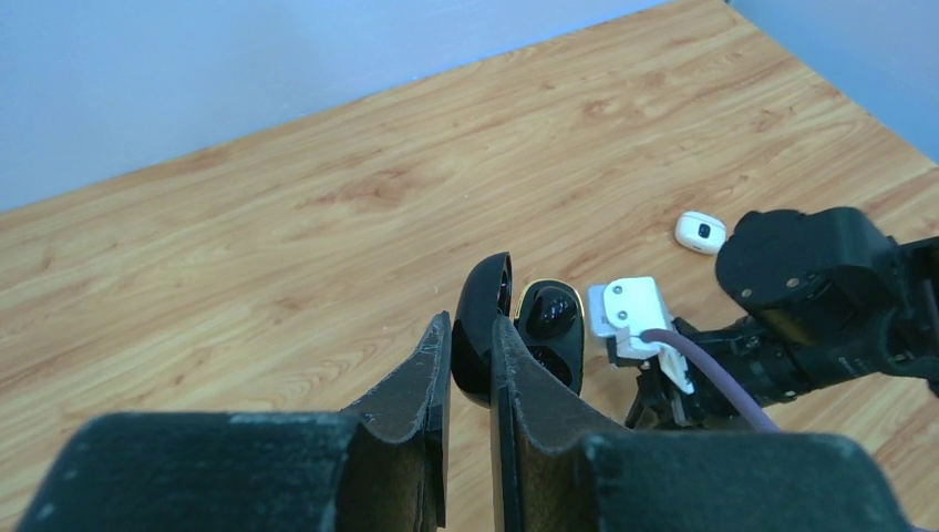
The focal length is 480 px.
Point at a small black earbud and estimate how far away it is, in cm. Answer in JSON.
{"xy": [553, 316], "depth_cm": 15.7}
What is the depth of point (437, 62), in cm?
64.2
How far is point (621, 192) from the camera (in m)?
0.573
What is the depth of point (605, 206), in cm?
55.9
